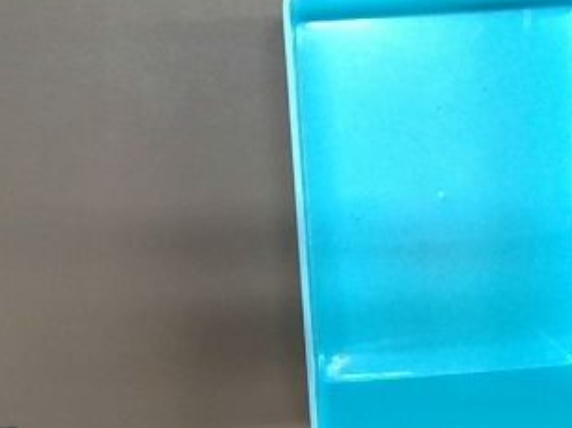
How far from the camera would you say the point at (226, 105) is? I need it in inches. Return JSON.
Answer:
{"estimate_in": 22.3}
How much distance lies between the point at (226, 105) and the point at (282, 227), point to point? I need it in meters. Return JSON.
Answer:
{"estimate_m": 0.108}
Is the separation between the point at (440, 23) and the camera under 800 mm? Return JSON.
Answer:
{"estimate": true}
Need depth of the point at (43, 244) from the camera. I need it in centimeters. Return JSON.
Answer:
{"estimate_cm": 58.1}
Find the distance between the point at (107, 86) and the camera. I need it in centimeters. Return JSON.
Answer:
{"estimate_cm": 56.1}
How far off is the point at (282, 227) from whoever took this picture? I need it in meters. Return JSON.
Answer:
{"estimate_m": 0.582}
